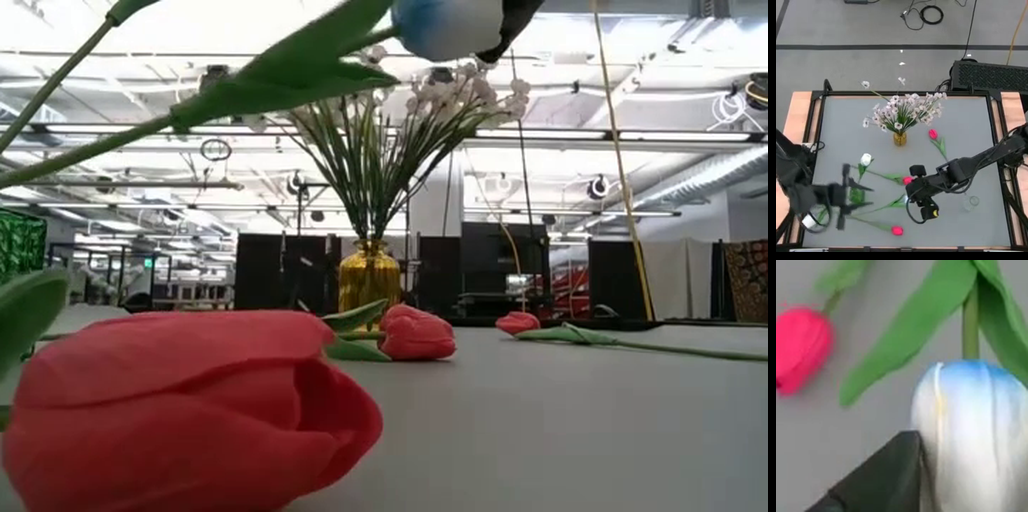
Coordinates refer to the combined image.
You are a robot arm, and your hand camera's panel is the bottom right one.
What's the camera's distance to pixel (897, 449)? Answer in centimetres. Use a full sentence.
Pixel (897, 449) lies at roughly 9.4 centimetres from the camera.
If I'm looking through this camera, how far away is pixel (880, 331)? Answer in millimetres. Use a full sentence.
The estimated depth of pixel (880, 331) from the camera is 282 millimetres.
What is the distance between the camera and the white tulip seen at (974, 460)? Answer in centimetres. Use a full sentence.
Measured from the camera, the white tulip seen at (974, 460) is 9.8 centimetres away.
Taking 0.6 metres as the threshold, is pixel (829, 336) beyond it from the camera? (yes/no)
No
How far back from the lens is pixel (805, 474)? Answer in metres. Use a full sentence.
In this image, the depth of pixel (805, 474) is roughly 0.268 metres.
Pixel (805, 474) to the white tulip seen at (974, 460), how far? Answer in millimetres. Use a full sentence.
The segment joining pixel (805, 474) and the white tulip seen at (974, 460) has a length of 184 millimetres.
